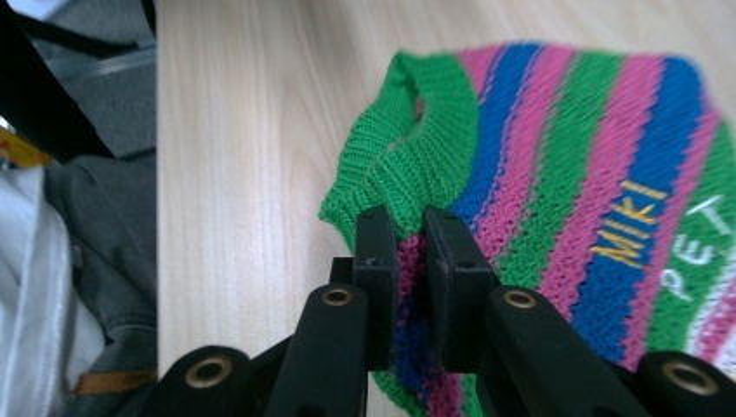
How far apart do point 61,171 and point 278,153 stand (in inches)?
9.13

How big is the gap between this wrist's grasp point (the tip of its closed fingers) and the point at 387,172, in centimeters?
1.9

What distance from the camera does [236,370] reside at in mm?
55

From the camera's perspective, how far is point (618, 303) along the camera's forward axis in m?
0.101

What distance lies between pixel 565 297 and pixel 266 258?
0.114 metres

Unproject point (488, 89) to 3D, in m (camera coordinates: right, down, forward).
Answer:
(0.054, -0.053, 0.168)

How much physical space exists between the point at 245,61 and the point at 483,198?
0.155 meters

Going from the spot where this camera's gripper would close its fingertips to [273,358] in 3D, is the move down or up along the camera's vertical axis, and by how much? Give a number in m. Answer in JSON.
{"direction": "down", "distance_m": 0.019}

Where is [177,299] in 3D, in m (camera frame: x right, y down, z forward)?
(-0.079, 0.038, 0.157)

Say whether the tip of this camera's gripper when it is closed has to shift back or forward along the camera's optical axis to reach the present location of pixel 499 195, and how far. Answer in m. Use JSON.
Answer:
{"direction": "forward", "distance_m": 0.021}

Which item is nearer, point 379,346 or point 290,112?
point 379,346

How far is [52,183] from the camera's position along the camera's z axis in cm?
29.0

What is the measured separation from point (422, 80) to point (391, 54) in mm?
48

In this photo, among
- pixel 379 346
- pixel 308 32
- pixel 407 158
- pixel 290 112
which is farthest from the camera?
pixel 308 32

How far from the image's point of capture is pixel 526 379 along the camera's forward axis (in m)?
0.052

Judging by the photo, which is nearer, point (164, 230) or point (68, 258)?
point (164, 230)

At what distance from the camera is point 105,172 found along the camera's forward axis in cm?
30.0

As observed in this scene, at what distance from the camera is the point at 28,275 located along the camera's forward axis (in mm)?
216

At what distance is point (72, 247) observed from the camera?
0.251m

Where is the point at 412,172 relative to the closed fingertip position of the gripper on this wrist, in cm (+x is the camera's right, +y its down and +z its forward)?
(0.5, -1.8, 0.8)

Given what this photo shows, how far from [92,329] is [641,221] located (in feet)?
0.976

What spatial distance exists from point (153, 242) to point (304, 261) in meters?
0.173

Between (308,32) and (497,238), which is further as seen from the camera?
(308,32)

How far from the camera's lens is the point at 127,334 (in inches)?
9.53

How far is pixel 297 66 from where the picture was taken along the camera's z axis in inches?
8.09

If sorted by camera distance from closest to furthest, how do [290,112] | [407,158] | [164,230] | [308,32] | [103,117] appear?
1. [407,158]
2. [164,230]
3. [290,112]
4. [308,32]
5. [103,117]

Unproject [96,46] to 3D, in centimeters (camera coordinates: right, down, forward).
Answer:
(-81.4, -48.7, 112.4)
